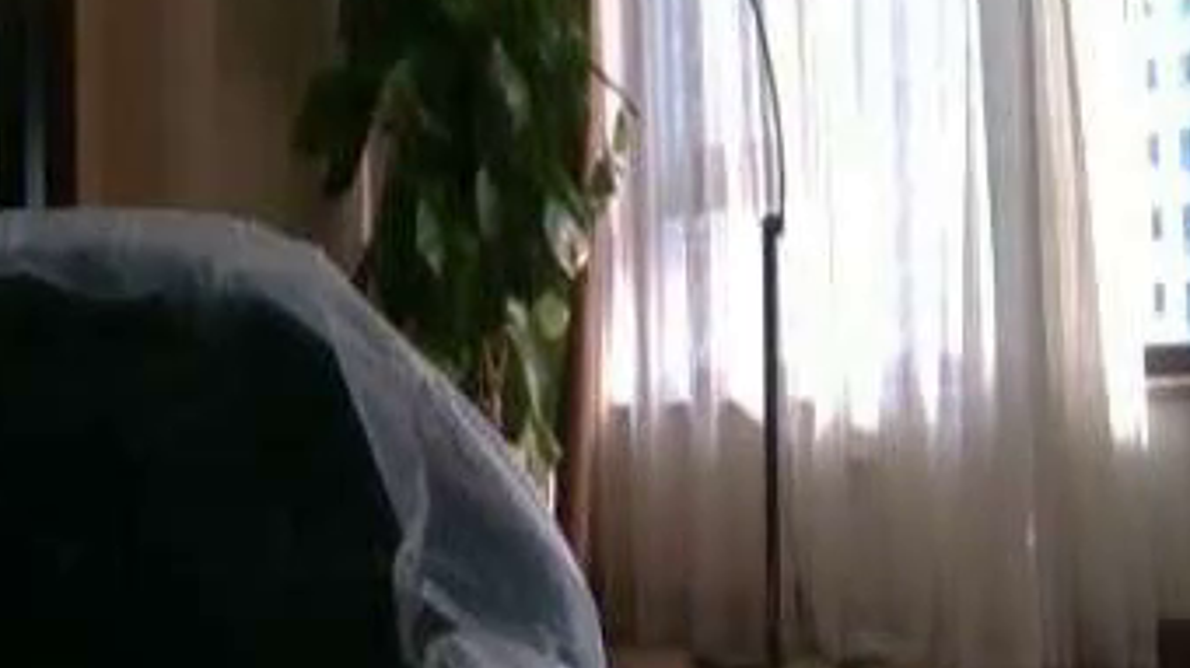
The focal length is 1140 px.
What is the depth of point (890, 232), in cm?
265.7
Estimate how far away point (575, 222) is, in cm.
242.0
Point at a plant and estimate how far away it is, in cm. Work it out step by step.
Position in the image: (460, 75)
Edge pixels: (298, 122), (586, 36)
Apparent size = sqrt((586 - 298)^2 + (122 - 36)^2) = 301 px
Real size ≈ 63.4 cm
Depth = focal length * real size / apparent size = 1140 * 63.4 / 301 = 240.1 cm
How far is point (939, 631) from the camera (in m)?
2.52
